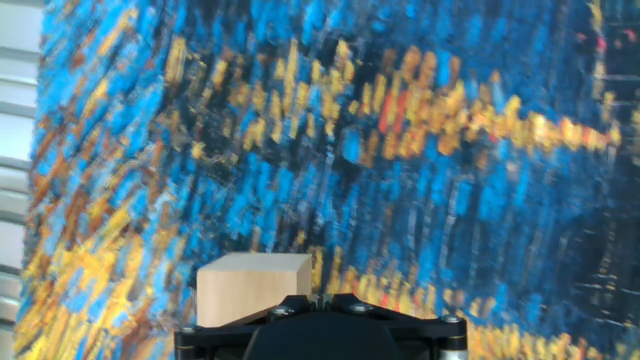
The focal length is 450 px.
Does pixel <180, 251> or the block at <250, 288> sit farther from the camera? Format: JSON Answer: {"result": "pixel <180, 251>"}
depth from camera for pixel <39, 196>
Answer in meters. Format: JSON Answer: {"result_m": 0.337}
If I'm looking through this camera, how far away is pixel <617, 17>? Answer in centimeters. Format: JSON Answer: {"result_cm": 28.6}
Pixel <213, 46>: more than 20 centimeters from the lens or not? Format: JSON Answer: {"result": true}
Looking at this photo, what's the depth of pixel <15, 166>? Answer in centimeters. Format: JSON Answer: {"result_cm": 33.8}
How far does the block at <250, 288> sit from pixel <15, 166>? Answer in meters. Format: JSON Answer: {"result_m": 0.218}
